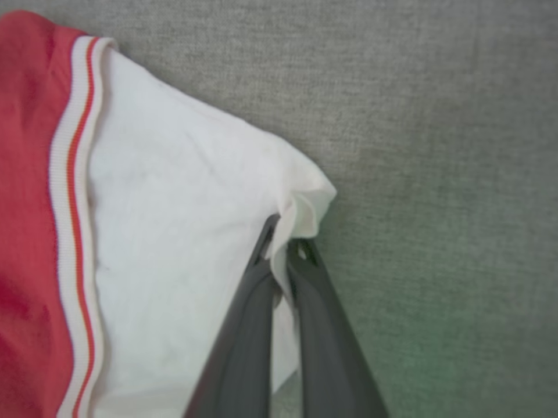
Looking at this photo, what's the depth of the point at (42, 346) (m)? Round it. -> 0.13 meters
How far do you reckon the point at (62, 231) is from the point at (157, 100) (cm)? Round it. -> 7 centimeters
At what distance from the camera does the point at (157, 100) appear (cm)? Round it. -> 10 centimeters
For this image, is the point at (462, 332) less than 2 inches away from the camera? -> No
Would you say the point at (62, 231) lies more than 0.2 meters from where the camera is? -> No
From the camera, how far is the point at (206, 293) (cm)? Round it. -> 11 centimeters
